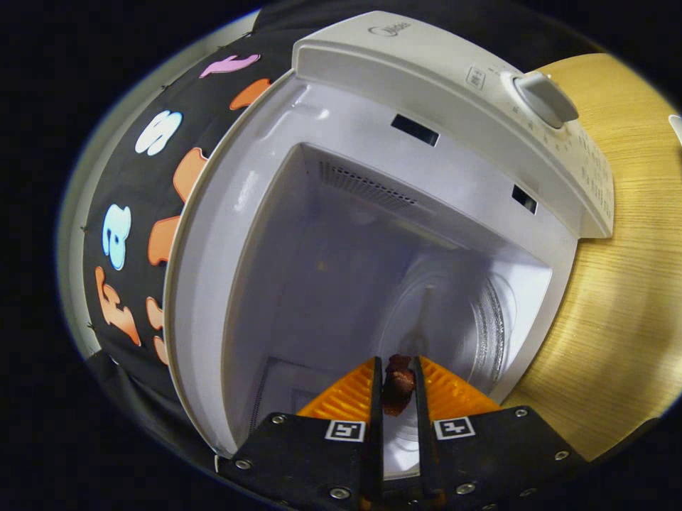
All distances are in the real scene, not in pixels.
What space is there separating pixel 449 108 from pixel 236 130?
8.8cm

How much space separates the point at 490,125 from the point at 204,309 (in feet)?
0.47

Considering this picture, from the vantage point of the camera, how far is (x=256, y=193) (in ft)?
0.27

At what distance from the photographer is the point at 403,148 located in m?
0.09

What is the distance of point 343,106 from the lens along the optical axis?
8.0 cm

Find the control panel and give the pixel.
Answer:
(591,170)

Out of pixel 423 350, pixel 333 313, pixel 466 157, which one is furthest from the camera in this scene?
pixel 333 313

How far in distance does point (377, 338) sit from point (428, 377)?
0.20 m

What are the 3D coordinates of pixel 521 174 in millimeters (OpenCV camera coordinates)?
(87, -50, 85)

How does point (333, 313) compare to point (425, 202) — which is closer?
point (425, 202)

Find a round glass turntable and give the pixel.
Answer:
(469, 320)

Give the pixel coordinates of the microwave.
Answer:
(427,77)

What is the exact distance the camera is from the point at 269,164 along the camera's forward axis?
3.19 inches

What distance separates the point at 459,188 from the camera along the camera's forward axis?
3.59 inches

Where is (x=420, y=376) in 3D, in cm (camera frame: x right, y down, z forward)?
(4.0, 7.5, 10.4)

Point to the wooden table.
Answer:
(641, 283)

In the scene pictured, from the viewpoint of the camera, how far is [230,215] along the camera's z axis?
80mm

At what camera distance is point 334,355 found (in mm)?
308

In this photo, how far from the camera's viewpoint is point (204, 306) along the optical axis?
81 millimetres

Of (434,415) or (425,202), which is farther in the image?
(425,202)

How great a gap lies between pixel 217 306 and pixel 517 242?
0.15m
